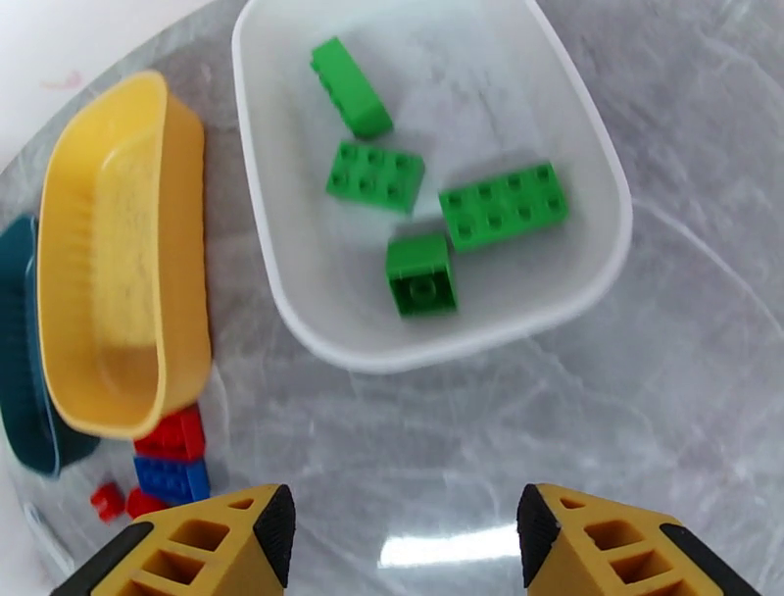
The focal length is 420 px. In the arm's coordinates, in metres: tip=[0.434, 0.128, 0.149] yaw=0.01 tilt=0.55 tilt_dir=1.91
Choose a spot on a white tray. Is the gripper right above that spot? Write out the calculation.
White tray: pixel (600, 176)
Going straight down, the gripper lands at: (456, 396)
Offset right in the image ≈ 0.072 m
Offset up in the image ≈ 0.105 m
Image right, in the arm's axes = (cos(yaw), sin(yaw)) = (cos(0.01), sin(0.01)) = (1.000, 0.010)
Image up, in the arm's axes = (-sin(yaw), cos(yaw)) = (-0.010, 1.000)
Move = offset right × image right + offset up × image up = 0.072 × (1.000, 0.010) + 0.105 × (-0.010, 1.000) = (0.071, 0.106) m
Target = tip + move = (0.434, 0.128) + (0.071, 0.106) = (0.505, 0.234) m
Distance to move = √(0.071² + 0.106²) = 0.128 m
Lined up (within 0.02 m)? 0.128 ≥ 0.02, so no
